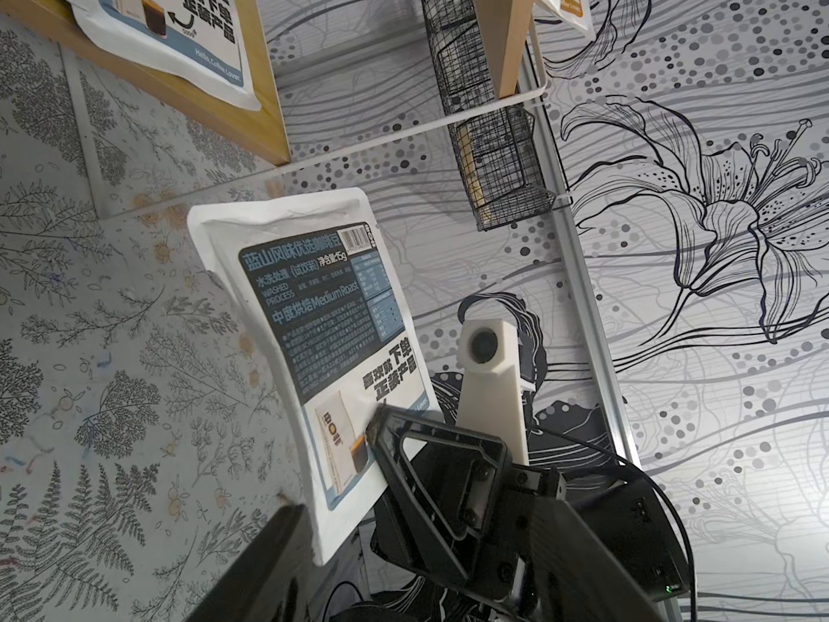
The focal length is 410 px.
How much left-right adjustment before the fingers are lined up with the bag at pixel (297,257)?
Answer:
To be in line with the bag at pixel (297,257), the fingertips should slide 0.050 m left.
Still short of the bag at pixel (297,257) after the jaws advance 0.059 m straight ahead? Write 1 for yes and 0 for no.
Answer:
1
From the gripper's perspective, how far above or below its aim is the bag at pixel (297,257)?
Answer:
The up/down move of the end effector in its own frame that lines it up with the bag at pixel (297,257) is 0.020 m up.
